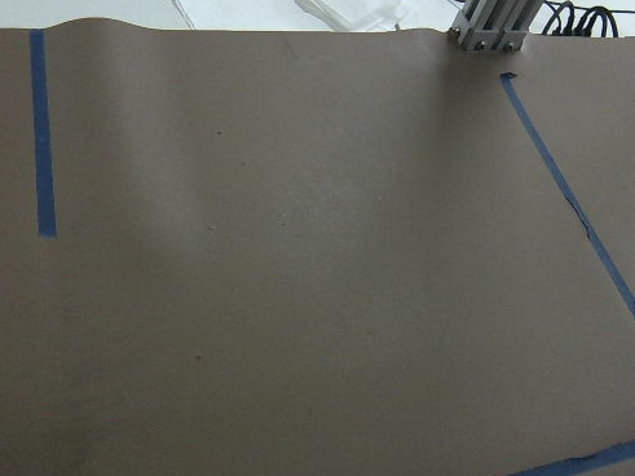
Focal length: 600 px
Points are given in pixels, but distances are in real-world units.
dist pixel 453,470 to pixel 120,39: 40.5 cm
pixel 190,132 z distance from camera: 45.3 cm
pixel 453,470/pixel 493,282 closer to camera: pixel 453,470
pixel 435,93 distance from viewpoint: 54.1 cm
